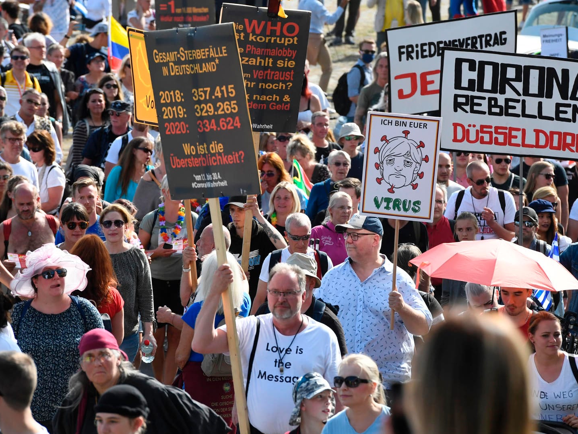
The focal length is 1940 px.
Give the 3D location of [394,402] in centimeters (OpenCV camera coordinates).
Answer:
(31, 54, 562)

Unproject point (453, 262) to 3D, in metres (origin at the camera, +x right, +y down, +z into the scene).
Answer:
(1.21, 0.33, 14.18)

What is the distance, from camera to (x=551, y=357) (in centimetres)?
1262

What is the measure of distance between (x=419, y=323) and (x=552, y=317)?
0.88 metres

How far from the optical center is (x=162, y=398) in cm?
969

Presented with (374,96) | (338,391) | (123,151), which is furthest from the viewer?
(374,96)

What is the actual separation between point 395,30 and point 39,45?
9197 millimetres

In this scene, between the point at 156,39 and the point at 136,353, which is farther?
the point at 136,353

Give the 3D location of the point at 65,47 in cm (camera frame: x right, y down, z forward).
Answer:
(-417, -316, 3616)

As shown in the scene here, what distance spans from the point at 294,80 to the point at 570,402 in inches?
149

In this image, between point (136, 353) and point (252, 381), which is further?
point (136, 353)

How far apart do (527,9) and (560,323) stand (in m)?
39.3

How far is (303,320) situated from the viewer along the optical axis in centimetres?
1147

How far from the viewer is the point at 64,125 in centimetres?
2906

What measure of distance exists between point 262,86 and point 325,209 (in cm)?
444

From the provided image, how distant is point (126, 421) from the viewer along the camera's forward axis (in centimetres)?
875

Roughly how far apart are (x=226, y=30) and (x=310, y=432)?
2.63m

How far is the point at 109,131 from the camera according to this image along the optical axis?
23036 mm

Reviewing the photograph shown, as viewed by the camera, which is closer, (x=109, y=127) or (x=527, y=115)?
(x=527, y=115)

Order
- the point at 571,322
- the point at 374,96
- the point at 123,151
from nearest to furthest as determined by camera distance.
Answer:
the point at 571,322
the point at 123,151
the point at 374,96

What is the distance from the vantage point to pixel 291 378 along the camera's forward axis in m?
11.1

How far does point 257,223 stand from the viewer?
15912 mm

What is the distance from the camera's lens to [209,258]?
12.8 m
